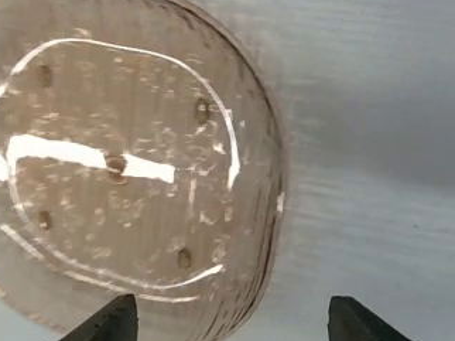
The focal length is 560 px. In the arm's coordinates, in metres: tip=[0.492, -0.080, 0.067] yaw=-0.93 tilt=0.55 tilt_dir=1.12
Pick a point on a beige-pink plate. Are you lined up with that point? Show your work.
Beige-pink plate: pixel (106, 129)
Where the gripper would land: (287, 214)
Offset right in the image ≈ -0.071 m
Offset up in the image ≈ 0.033 m
Image right, in the arm's axes = (cos(yaw), sin(yaw)) = (cos(-0.93), sin(-0.93)) = (0.598, -0.802)
Image up, in the arm's axes = (-sin(yaw), cos(yaw)) = (0.802, 0.598)
Move = offset right · image right + offset up · image up = -0.071 · (0.598, -0.802) + 0.033 · (0.802, 0.598) = (-0.016, 0.077) m
Target = tip + move = (0.492, -0.080) + (-0.016, 0.077) = (0.476, -0.003) m
Length of the move = √((-0.016)² + 0.077²) = 0.079 m
Lined up (within 0.02 m)? 0.079 ≥ 0.02, so no
